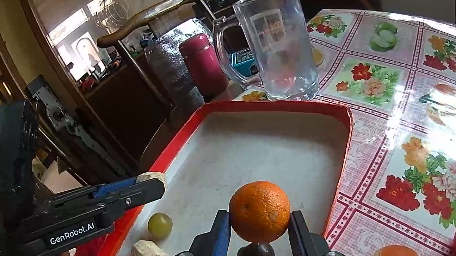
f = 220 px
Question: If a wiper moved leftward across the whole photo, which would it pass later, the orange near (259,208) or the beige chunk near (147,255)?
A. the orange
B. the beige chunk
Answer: B.

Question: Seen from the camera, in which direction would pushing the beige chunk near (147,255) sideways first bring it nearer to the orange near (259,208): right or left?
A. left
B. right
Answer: B.

